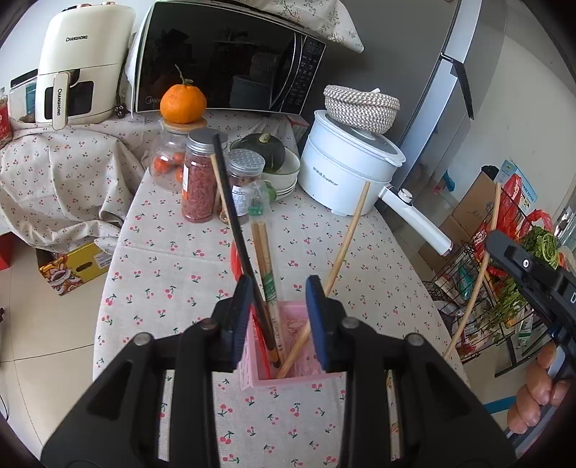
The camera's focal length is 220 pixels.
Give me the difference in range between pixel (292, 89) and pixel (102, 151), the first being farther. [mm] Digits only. 176
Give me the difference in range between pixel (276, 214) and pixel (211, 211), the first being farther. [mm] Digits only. 79
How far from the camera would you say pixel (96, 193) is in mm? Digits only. 387
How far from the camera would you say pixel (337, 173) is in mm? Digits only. 425
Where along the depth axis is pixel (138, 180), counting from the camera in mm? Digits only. 450
